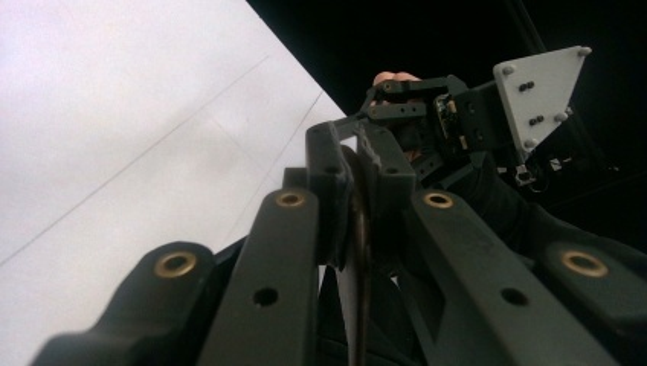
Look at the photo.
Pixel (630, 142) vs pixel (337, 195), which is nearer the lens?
pixel (337, 195)
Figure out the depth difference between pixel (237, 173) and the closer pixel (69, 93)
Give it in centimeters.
approx. 8.7 centimetres
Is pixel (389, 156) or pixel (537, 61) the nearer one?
pixel (389, 156)
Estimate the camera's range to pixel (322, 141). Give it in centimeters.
approx. 10.7 centimetres
